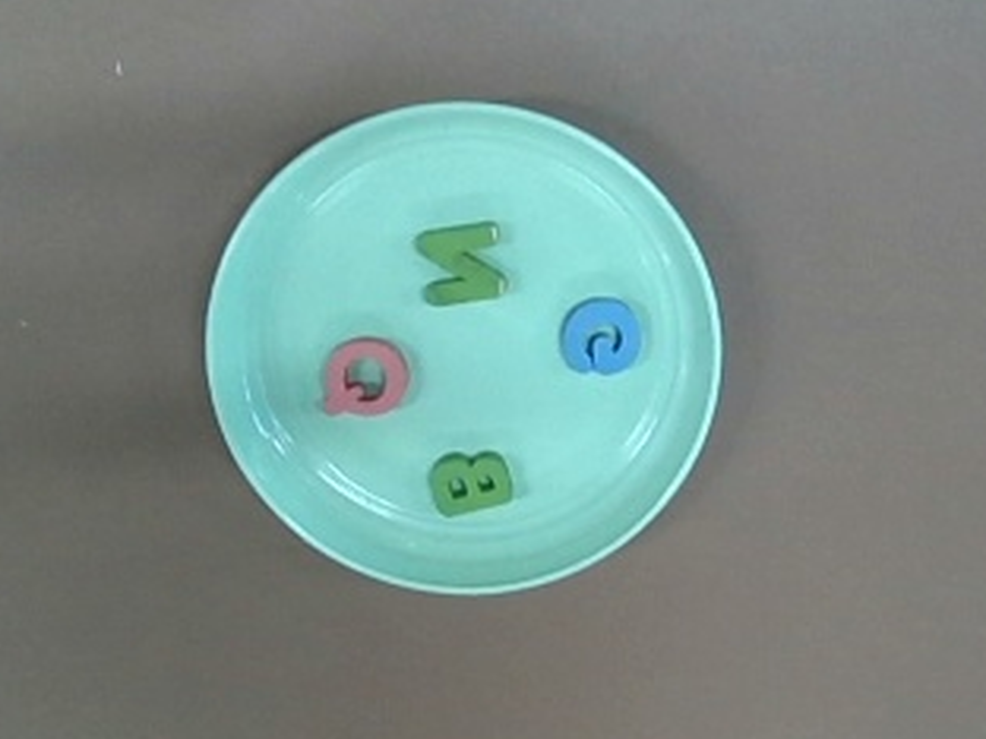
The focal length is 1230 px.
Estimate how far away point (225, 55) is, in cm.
46.0
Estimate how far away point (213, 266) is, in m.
0.482
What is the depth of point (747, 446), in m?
0.511
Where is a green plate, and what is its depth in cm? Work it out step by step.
Location: (276, 412)
Edge pixels: (206, 348), (722, 348)
Size in pixels = 722 - 206 = 516 px
Actual size ≈ 19.7 cm
Depth = focal length * actual size / size in pixels = 1230 * 19.7 / 516 = 47.0 cm
